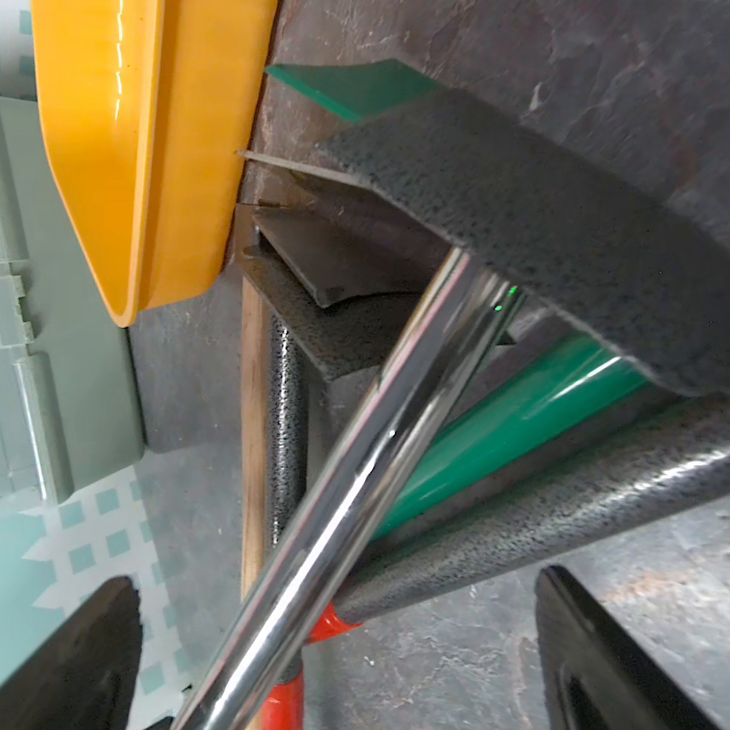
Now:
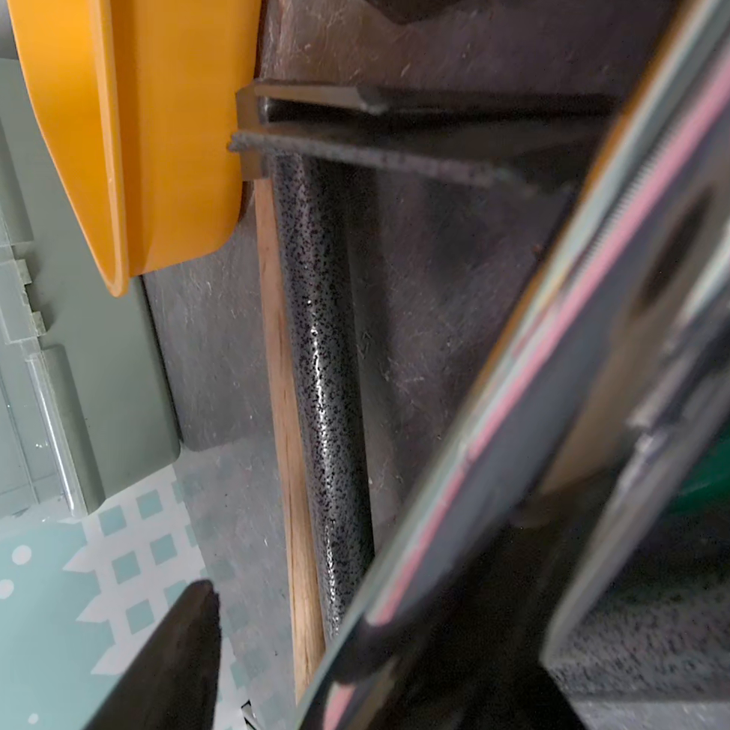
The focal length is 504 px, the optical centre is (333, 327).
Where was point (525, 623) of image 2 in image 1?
moved
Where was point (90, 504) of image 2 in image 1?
[60, 495]
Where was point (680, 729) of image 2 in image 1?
[476, 624]
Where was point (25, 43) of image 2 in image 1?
[47, 104]
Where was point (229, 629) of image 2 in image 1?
[176, 617]
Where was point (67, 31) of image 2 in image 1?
[83, 97]
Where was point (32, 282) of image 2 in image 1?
[25, 296]
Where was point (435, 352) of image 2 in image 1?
[354, 390]
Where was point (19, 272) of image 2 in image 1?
[14, 286]
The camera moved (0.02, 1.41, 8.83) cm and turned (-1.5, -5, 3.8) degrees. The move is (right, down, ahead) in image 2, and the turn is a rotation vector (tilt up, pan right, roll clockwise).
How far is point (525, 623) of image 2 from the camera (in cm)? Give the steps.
In image 1: it moved, so can't triangulate
Depth ~ 6.5 cm
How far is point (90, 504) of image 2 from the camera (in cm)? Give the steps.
In image 1: (60, 495)
Lens distortion: small, but non-square pixels can throw off triangulation
Depth ~ 49.5 cm
